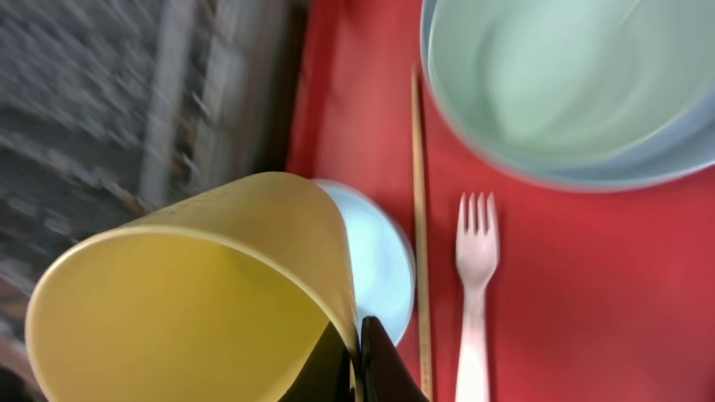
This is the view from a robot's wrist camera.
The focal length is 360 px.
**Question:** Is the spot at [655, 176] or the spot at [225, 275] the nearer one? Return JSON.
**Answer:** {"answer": "spot at [225, 275]"}

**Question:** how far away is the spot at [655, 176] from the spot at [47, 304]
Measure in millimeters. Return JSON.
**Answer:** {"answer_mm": 242}

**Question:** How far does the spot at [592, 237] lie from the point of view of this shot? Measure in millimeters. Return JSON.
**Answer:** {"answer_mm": 203}

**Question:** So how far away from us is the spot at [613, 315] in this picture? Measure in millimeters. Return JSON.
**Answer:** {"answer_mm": 201}

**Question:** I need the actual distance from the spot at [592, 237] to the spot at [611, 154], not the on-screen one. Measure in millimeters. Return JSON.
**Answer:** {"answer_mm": 47}

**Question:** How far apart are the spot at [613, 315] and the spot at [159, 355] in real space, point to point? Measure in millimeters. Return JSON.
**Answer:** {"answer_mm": 226}

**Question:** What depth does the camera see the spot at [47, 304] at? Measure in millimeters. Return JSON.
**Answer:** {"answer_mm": 88}

